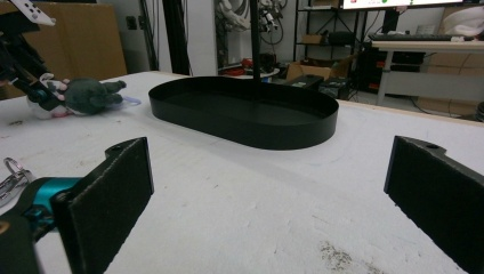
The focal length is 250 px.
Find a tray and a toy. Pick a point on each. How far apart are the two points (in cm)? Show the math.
Tray: at (245, 111), depth ≈ 37.9 cm
Toy: at (85, 94), depth ≈ 36.6 cm
Gap in the image plane ≈ 24.1 cm
Depth gap = 37.9 - 36.6 = 1.3 cm
Total distance = sqrt(gap in the image plane^2 + depth gap^2) = sqrt(24.1^2 + 1.3^2) = 24.1 cm
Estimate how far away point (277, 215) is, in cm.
18.2
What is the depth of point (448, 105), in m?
1.935
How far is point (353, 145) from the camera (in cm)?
27.4
